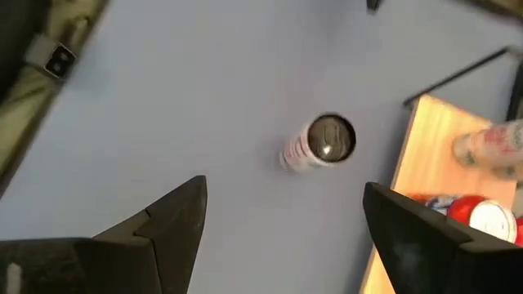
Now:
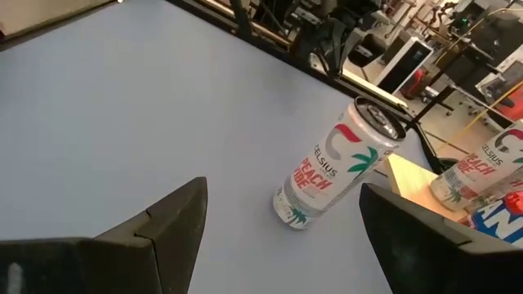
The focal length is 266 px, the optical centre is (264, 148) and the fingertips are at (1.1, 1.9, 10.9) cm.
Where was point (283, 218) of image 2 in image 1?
[289, 164]
